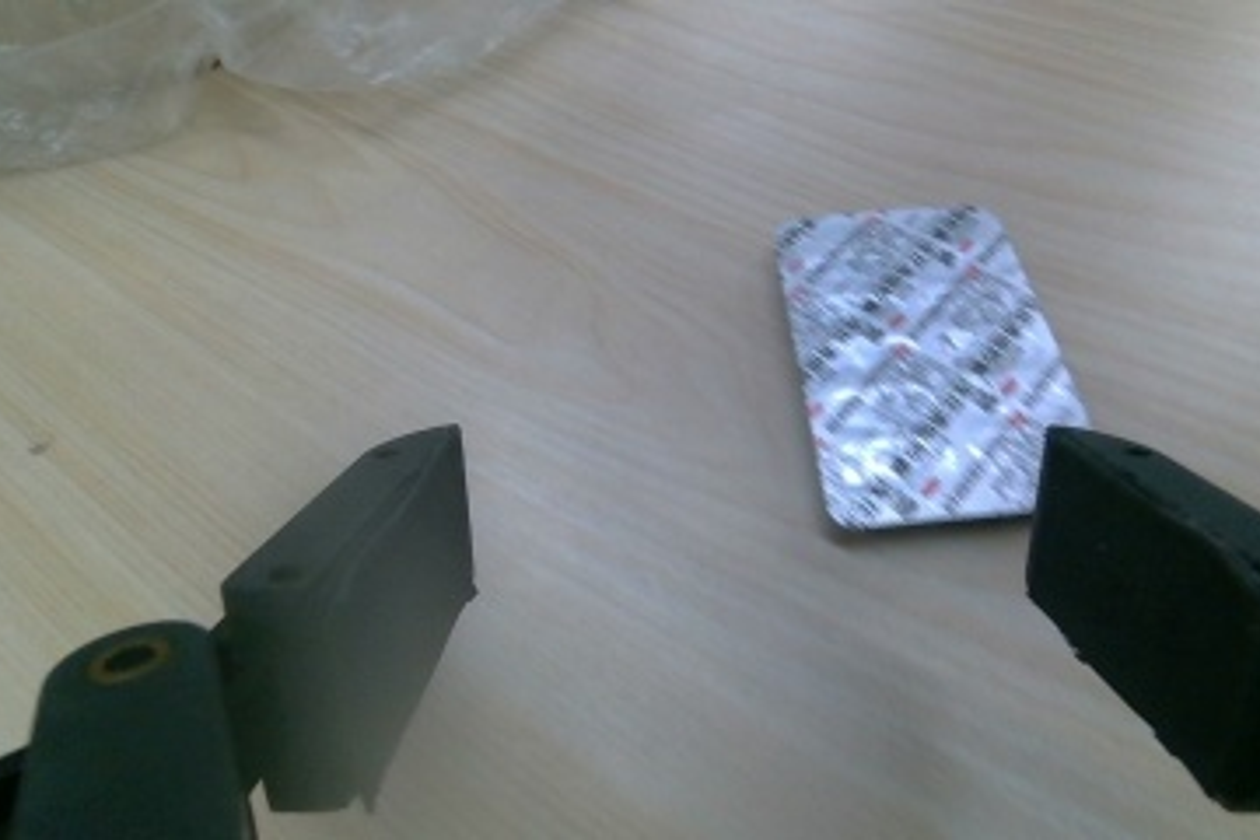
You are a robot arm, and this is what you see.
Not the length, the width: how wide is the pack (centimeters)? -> Something like 5.8 centimetres.
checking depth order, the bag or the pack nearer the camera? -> The pack, by the look of it.
